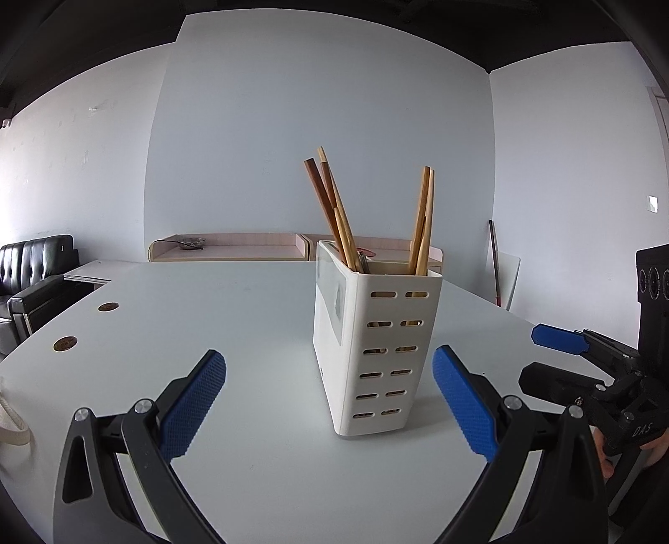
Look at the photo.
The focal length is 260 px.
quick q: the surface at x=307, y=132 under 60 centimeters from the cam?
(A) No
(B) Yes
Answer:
A
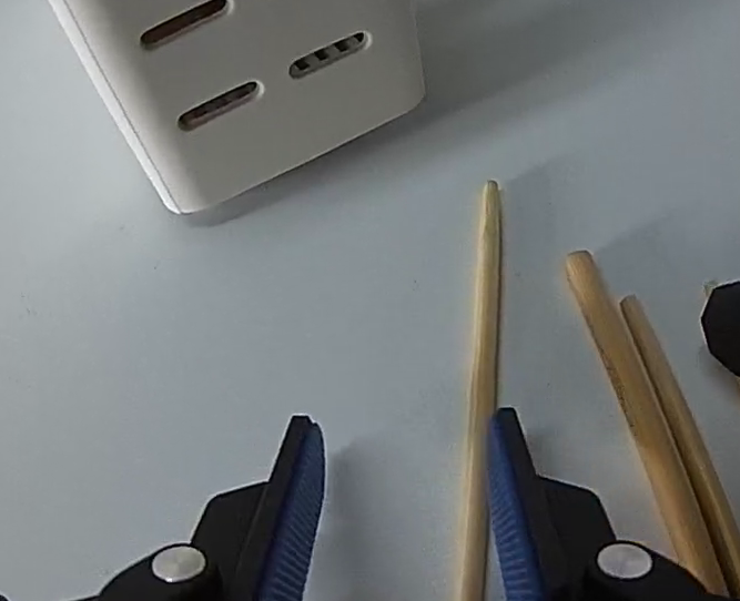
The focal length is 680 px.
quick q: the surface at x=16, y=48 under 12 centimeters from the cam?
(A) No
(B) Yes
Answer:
A
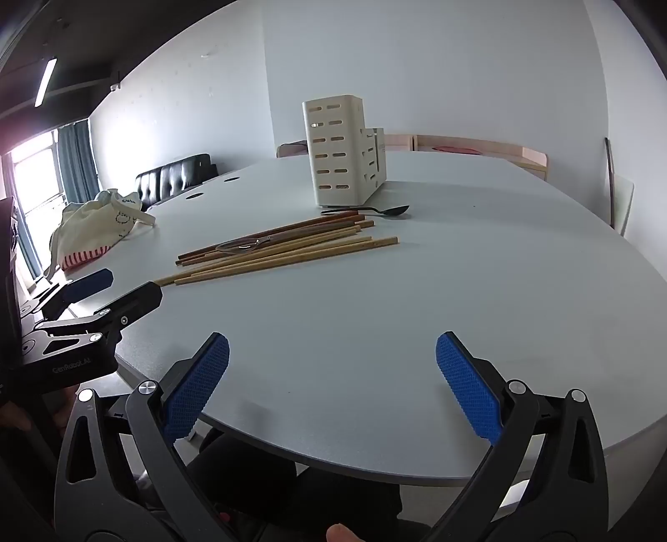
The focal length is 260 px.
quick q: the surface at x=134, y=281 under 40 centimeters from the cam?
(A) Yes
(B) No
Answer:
A
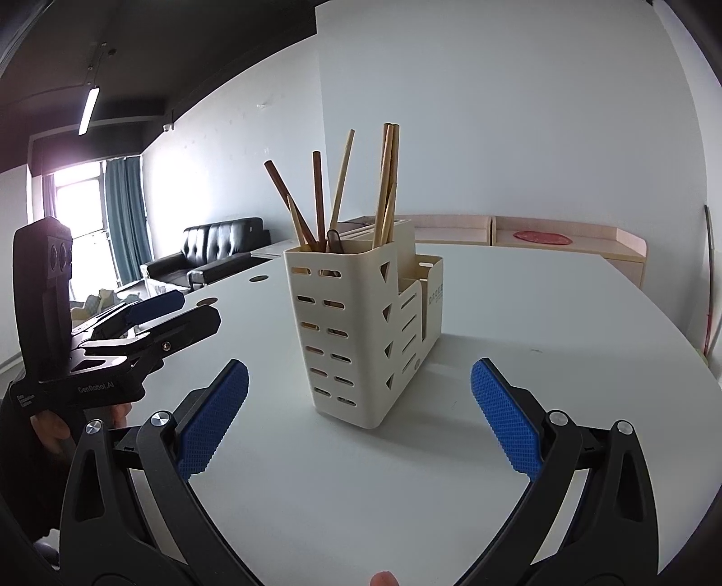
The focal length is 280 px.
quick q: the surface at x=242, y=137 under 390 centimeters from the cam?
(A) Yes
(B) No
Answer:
A
